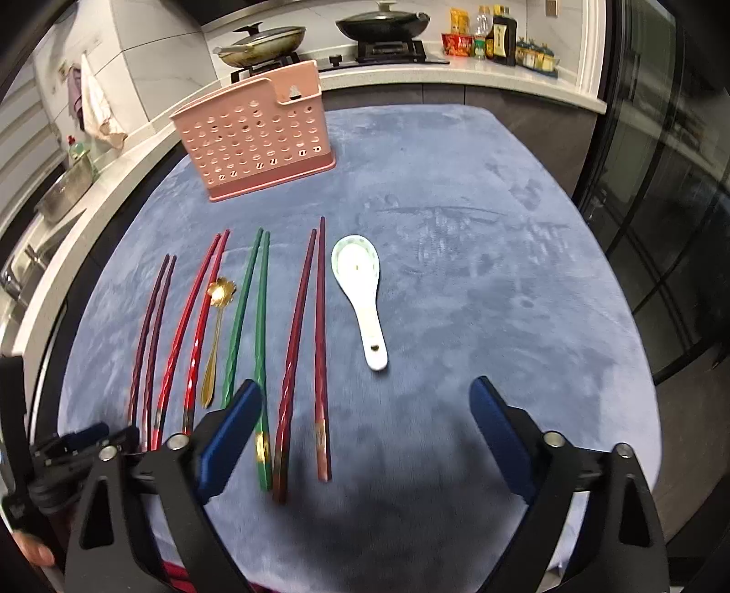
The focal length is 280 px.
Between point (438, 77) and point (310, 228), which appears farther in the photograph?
point (438, 77)

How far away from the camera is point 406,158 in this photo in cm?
33.3

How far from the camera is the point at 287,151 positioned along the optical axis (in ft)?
0.985

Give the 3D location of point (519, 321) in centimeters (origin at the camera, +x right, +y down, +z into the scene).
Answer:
(11.6, 1.1, 19.4)

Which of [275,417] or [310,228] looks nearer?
[275,417]

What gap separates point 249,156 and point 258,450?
319 millimetres

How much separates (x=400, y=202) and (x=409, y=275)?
3.90 inches

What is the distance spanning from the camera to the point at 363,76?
1.766 ft

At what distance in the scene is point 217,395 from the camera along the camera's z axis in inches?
7.44

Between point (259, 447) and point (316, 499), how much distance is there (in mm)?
51

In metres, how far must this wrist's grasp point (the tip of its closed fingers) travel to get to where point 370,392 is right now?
0.056

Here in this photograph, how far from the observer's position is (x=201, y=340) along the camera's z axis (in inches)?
8.54

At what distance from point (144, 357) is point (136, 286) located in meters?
0.121

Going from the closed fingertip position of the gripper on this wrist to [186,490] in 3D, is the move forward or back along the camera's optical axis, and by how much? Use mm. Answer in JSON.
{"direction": "back", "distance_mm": 82}

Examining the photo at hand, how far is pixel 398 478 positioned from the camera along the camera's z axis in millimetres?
149

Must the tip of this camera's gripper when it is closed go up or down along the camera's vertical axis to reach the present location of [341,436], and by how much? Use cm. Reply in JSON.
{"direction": "down", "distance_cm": 4.6}

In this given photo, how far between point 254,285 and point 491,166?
31.8cm

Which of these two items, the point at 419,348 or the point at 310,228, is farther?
the point at 310,228

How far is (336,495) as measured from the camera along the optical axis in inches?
5.76

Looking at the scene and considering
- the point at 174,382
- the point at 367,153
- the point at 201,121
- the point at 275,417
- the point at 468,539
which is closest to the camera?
the point at 468,539

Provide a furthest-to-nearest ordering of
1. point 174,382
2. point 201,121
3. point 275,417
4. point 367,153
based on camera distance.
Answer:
point 367,153 → point 201,121 → point 174,382 → point 275,417

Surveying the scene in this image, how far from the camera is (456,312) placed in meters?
0.205

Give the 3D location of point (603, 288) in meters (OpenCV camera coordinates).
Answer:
(0.224, -0.018, 0.199)

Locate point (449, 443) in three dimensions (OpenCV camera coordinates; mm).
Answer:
(51, 85, 156)

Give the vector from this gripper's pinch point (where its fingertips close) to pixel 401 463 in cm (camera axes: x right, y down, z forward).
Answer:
(2.0, 5.9, 2.4)

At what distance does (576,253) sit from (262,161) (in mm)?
373

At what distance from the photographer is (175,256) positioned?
0.282m
